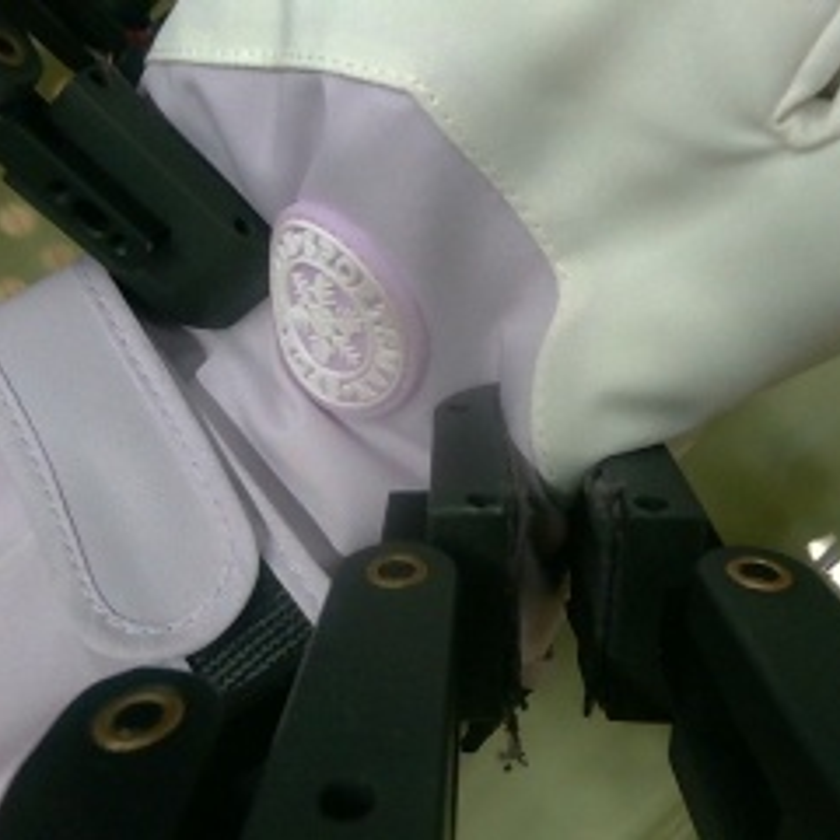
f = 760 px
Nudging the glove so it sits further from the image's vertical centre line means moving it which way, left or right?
right

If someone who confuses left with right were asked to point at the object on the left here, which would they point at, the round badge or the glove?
the glove

